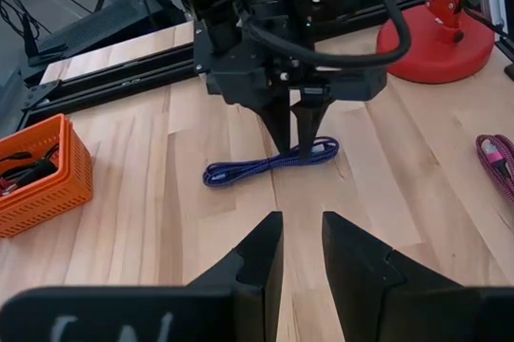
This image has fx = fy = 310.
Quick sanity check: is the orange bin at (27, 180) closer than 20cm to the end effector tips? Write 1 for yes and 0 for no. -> 0
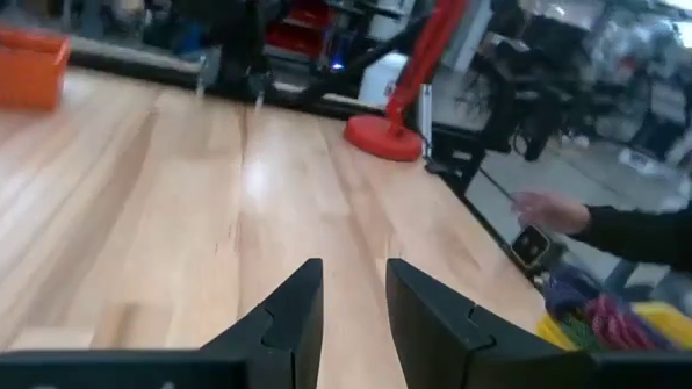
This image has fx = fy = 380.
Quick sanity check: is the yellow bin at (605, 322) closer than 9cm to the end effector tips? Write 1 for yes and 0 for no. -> 0
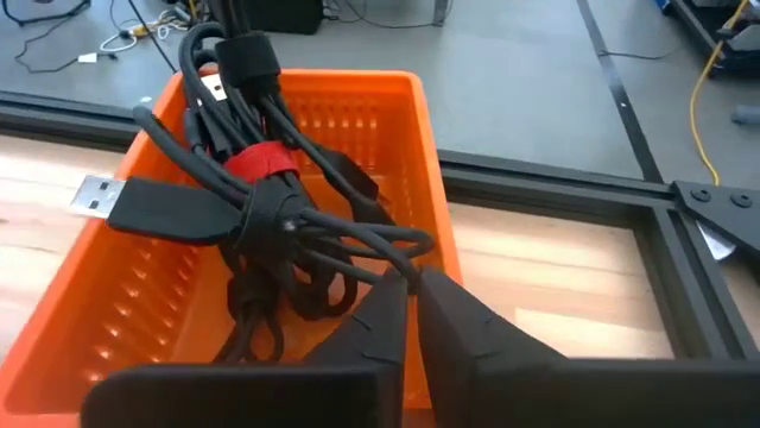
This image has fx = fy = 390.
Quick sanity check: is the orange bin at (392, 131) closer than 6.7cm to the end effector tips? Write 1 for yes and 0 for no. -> 0
